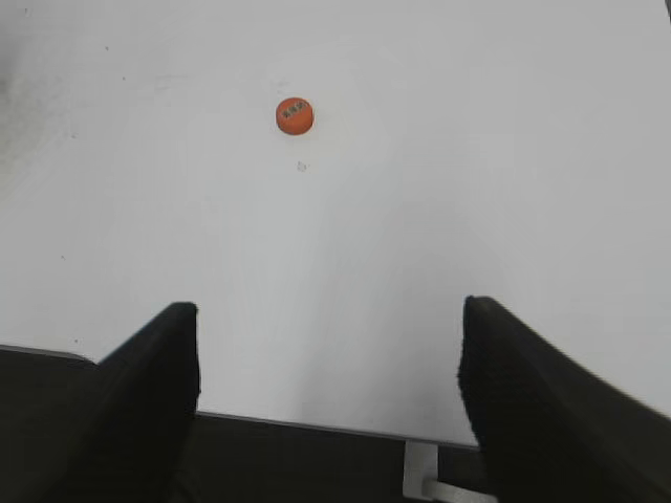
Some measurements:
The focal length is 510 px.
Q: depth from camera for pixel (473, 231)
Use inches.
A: 15.0 inches
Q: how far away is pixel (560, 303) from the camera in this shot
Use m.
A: 0.357 metres
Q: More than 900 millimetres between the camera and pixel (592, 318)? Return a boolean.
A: false
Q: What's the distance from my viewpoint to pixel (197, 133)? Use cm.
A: 41.4 centimetres
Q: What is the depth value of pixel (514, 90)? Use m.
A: 0.449 metres
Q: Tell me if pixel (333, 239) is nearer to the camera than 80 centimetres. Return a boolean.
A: true
